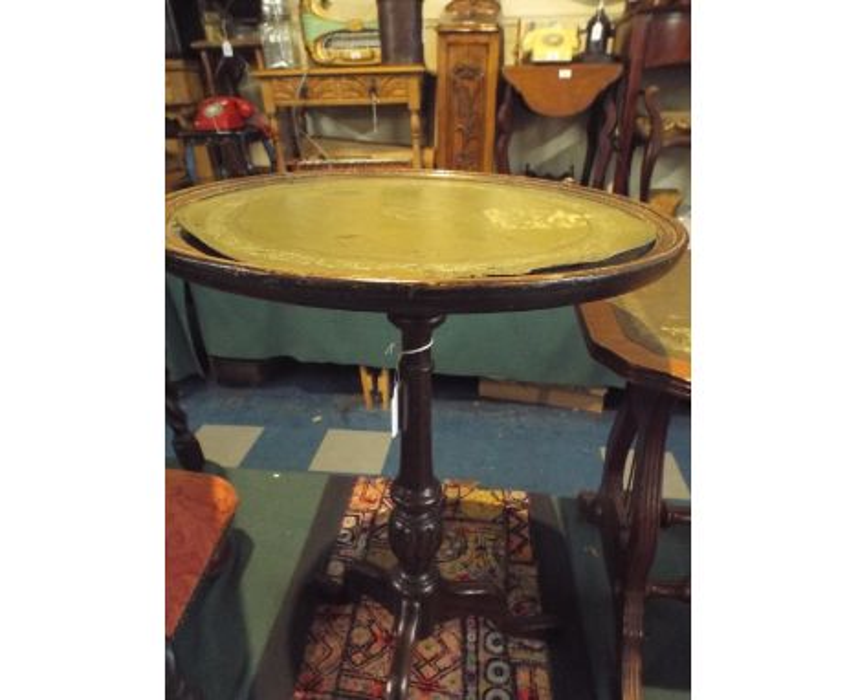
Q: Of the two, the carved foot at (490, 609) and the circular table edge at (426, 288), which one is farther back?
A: carved foot
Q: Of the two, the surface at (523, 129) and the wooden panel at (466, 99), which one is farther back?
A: surface at (523, 129)
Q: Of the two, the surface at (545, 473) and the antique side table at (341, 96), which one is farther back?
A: antique side table at (341, 96)
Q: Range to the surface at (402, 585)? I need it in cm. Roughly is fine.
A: 125
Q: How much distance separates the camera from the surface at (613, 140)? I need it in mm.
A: 2530
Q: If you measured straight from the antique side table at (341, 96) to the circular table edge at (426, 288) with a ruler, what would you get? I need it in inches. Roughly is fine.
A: 77
